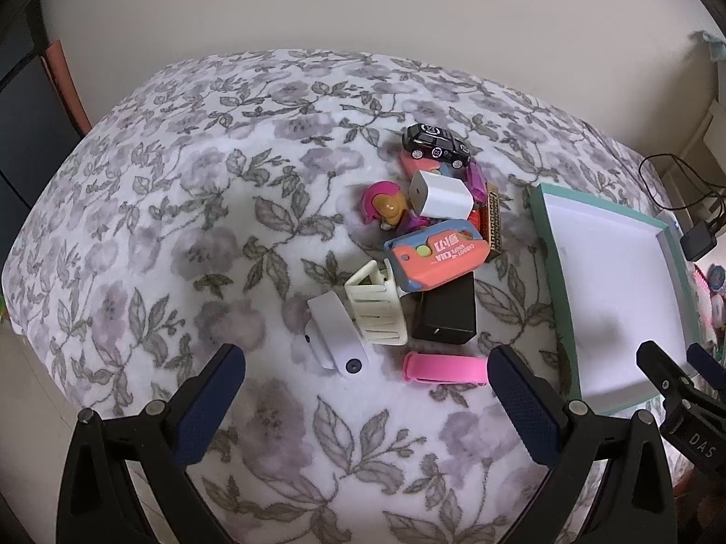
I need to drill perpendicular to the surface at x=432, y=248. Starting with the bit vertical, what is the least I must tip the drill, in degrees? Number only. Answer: 6
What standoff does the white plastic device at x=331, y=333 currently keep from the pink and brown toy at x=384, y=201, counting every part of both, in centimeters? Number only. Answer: 8.0
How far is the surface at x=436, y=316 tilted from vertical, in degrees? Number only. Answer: 87
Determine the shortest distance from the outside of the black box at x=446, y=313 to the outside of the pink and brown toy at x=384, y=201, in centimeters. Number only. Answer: 6.7
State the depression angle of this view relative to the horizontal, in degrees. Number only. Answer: 64
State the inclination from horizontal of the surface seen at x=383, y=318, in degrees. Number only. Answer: 51
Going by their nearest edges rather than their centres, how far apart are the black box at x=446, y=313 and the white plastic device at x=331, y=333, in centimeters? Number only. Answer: 4.0
